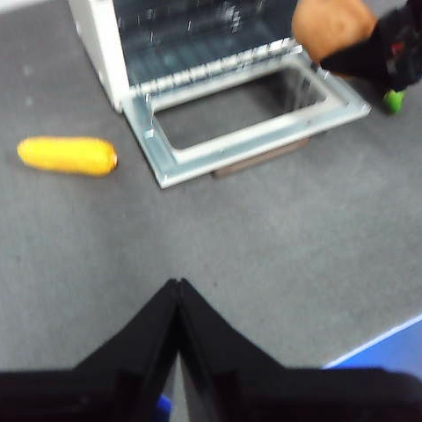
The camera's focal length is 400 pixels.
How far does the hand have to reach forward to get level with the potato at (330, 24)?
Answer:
33.5 cm
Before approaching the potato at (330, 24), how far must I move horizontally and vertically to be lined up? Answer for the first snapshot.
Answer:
right by 15.2 cm, up by 10.5 cm
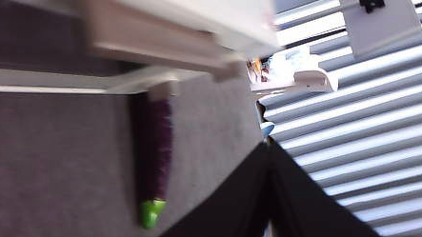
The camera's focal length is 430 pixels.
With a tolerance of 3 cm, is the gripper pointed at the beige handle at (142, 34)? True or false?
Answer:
false
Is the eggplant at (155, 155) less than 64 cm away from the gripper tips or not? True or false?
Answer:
true
